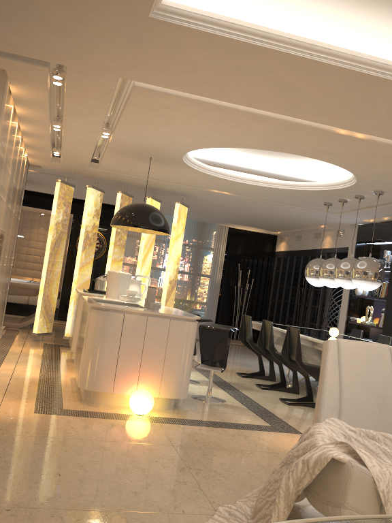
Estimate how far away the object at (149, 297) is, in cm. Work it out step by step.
Edge pixels: (153, 286), (147, 308)
Actual size ≈ 22.2 cm
Size in the image = √((153 − 147)² + (308 − 286)²) = 23 px
Focal length ≈ 600 px
Depth = focal length × actual size ÷ size in the image = 600 × 22.2 ÷ 23 = 579.1 cm
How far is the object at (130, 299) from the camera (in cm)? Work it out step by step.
Edge pixels: (119, 297), (141, 301)
Actual size ≈ 25.8 cm
Size in the image = √((141 − 119)² + (301 − 297)²) = 22 px
Depth = focal length × actual size ÷ size in the image = 600 × 25.8 ÷ 22 = 703.6 cm
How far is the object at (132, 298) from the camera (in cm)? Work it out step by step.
Edge pixels: (119, 296), (142, 299)
Actual size ≈ 26.3 cm
Size in the image = √((142 − 119)² + (299 − 296)²) = 23 px
Depth = focal length × actual size ÷ size in the image = 600 × 26.3 ÷ 23 = 686.1 cm
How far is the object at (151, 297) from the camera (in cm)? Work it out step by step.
Edge pixels: (151, 286), (149, 309)
Actual size ≈ 22.0 cm
Size in the image = √((151 − 149)² + (309 − 286)²) = 23 px
Depth = focal length × actual size ÷ size in the image = 600 × 22.0 ÷ 23 = 573.9 cm
